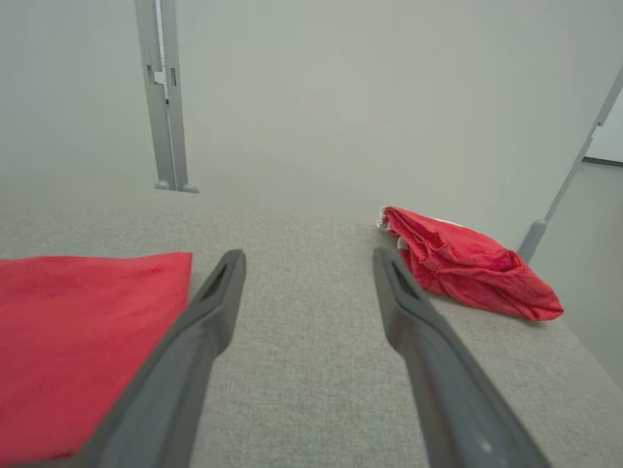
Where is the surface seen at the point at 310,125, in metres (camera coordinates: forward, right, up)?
(0.735, -0.004, 0.248)

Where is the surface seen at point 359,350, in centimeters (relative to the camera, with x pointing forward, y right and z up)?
(25.6, 3.7, -9.2)

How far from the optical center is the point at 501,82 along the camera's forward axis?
2.323 feet

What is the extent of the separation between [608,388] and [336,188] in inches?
24.73

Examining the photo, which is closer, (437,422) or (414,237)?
(437,422)

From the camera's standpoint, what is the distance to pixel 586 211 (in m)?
2.244

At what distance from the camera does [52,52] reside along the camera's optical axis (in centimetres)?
63.2

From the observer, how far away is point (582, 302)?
1359 millimetres

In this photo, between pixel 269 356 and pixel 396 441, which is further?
pixel 269 356

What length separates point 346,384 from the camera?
0.229 metres

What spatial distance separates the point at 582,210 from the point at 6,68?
3.026 metres

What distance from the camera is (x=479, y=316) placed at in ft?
1.036

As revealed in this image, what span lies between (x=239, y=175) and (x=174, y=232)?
0.462 metres

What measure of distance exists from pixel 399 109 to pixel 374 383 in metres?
0.646

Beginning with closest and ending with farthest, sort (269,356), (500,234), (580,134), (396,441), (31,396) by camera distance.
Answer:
(31,396) < (396,441) < (269,356) < (580,134) < (500,234)

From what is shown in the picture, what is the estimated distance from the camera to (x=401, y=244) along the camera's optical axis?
0.378 metres

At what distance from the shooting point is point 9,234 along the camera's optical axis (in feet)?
1.010

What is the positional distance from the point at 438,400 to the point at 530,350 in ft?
0.965

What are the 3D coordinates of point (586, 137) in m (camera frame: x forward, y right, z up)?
(0.778, 0.661, 0.232)

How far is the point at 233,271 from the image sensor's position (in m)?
0.097

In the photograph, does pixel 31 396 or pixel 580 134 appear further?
pixel 580 134

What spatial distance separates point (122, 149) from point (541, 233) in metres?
1.119

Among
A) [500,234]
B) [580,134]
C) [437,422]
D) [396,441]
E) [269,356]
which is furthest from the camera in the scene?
[500,234]
